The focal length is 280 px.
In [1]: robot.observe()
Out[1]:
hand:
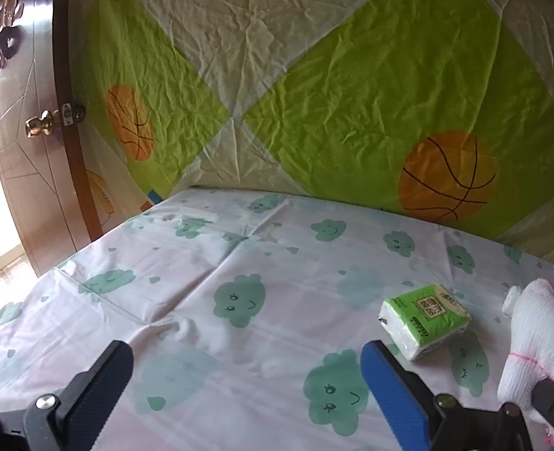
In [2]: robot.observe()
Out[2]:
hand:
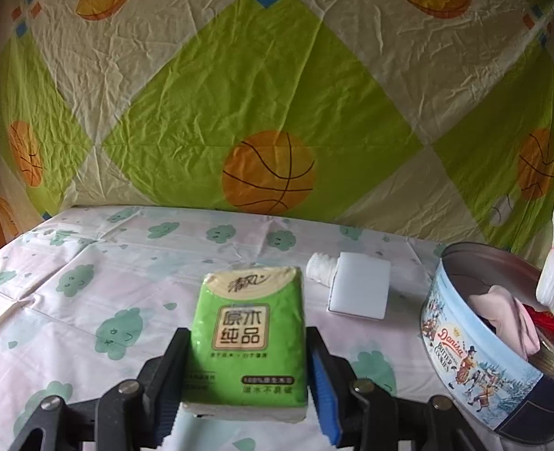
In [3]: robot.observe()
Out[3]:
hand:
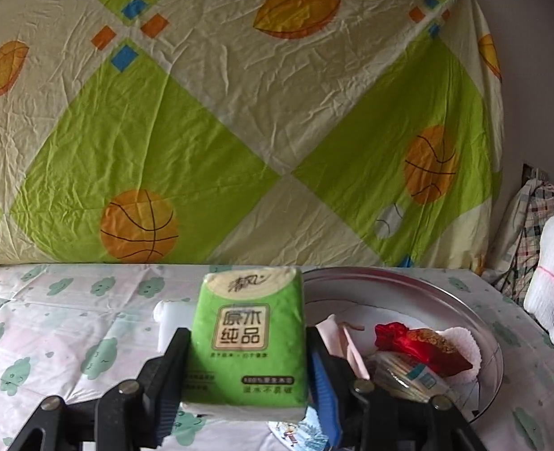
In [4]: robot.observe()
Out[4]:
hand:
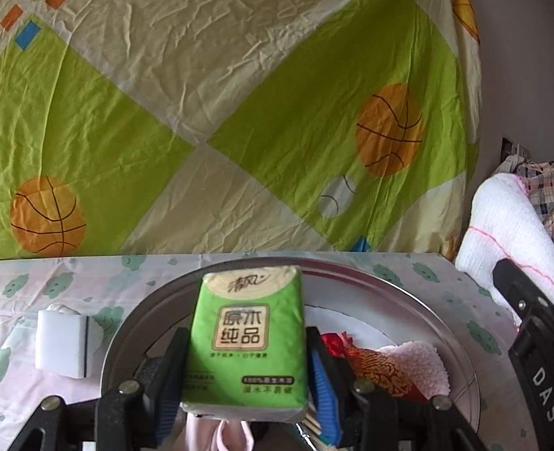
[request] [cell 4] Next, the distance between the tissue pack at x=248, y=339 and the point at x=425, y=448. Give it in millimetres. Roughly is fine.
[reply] The distance is about 76 mm.
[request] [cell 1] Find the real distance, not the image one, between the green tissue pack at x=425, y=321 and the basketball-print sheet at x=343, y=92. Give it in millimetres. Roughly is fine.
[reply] Roughly 286 mm in a straight line.
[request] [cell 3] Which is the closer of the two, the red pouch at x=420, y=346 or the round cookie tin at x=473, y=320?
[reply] The red pouch, by the look of it.
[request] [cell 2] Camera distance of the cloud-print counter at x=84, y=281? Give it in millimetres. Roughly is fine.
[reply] Depth: 260 mm.
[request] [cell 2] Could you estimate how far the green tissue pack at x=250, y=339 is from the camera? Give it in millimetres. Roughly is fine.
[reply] The green tissue pack at x=250, y=339 sits about 99 mm away.
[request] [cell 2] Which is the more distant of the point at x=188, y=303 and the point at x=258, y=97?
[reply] That would be the point at x=258, y=97.
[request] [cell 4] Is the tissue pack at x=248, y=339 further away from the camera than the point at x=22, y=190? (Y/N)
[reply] N
